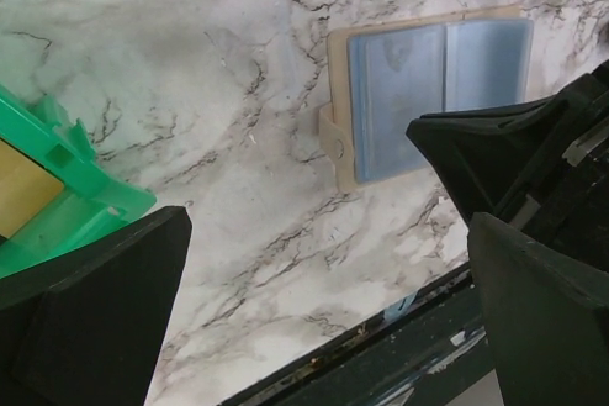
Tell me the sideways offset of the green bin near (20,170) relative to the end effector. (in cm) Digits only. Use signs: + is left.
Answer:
14.0
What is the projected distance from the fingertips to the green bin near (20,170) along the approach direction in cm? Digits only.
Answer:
5.5
